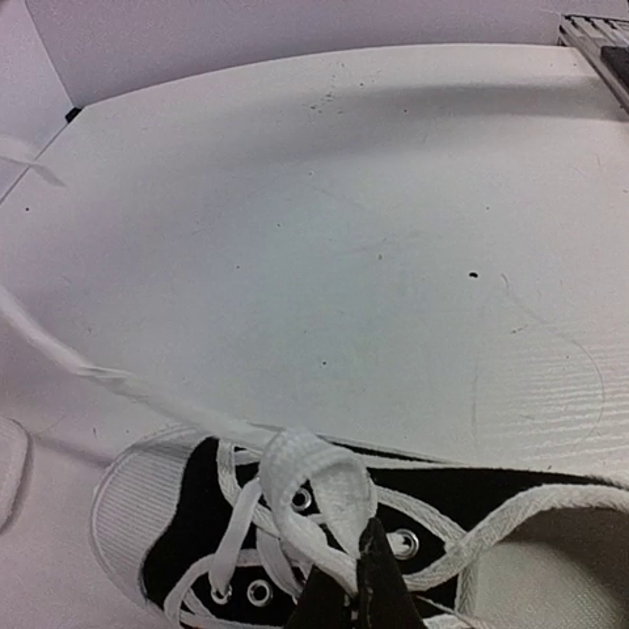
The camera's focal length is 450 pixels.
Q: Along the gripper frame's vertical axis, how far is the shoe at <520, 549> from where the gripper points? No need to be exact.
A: 0.04 meters down
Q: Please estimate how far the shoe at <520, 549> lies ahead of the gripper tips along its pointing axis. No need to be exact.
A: 0.02 meters
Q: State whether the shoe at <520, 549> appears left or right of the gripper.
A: right
